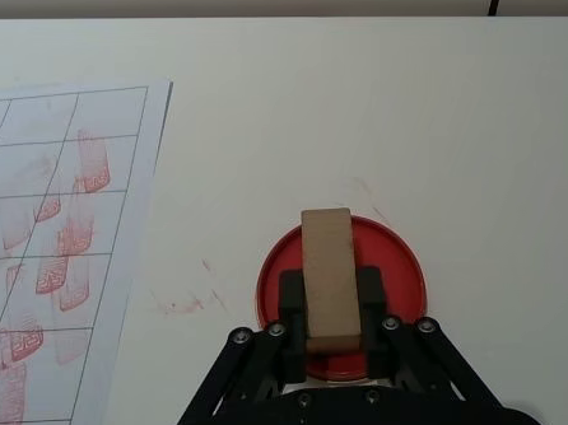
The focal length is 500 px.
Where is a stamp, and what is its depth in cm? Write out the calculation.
Position in the image: (329, 261)
Endpoints: (326, 208), (335, 353)
Span in the image = sqrt((335 - 326)^2 + (353 - 208)^2) = 145 px
Real span ≈ 4.9 cm
Depth = focal length * real span / span in the image = 500 * 4.9 / 145 = 16.9 cm
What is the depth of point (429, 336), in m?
0.145
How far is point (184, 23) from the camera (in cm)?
30.7
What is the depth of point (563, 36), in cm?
26.9
